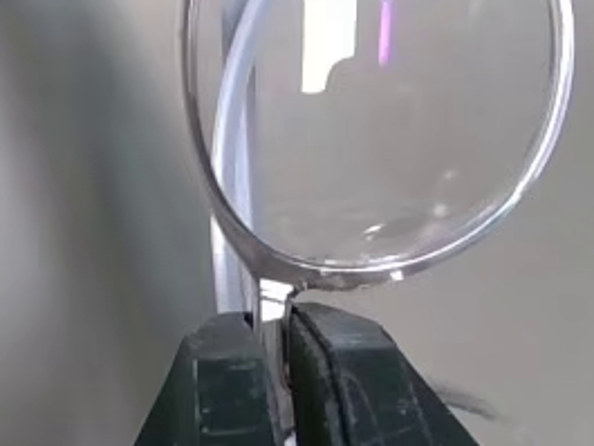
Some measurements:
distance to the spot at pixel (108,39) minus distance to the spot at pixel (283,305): 3.6 inches
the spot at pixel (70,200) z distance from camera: 7.3 inches
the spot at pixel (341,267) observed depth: 4.6 inches
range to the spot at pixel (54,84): 7.5 inches
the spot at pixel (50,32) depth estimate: 7.6 inches
